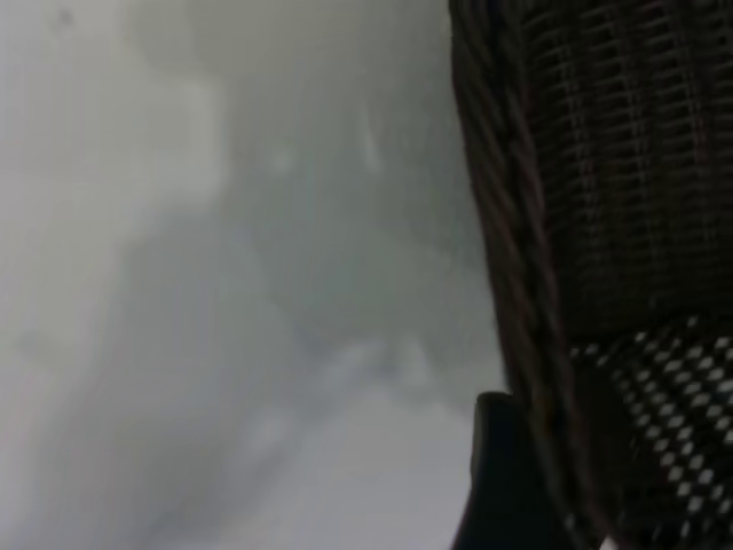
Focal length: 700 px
need distance the surface at (320, 448) to the surface at (401, 34)
Measure in centimeters. A rough figure will do. Reply in plain English.
Answer: The real-world distance between the surface at (320, 448) and the surface at (401, 34) is approximately 16 cm.
Tell me the distance from the viewpoint to the surface at (12, 152). Measure in centimeters. A rough figure will do. Reply in plain English.
Answer: The camera sees the surface at (12, 152) at a depth of 24 cm.
how far apart the surface at (220, 321) and the surface at (272, 308)
Measure in centimeters. A rough figure will do. Reply in plain English.
Answer: Taking depth into account, the surface at (220, 321) and the surface at (272, 308) are 2 cm apart.
Tell me the distance between the camera and the surface at (401, 34). Measure in centimeters. A rough figure will do. Reply in plain English.
Answer: The surface at (401, 34) sits 25 cm from the camera.
distance camera the surface at (272, 308)
Measure in centimeters. A rough figure will do. Reply in plain English.
Answer: The camera's distance to the surface at (272, 308) comes out to 26 cm.
Give the 3D distance separating the surface at (306, 60) and the surface at (12, 152). Measure in centimeters. A rough figure will do. Reply in plain English.
Answer: In the real scene, the surface at (306, 60) and the surface at (12, 152) are separated by 10 cm, point to point.
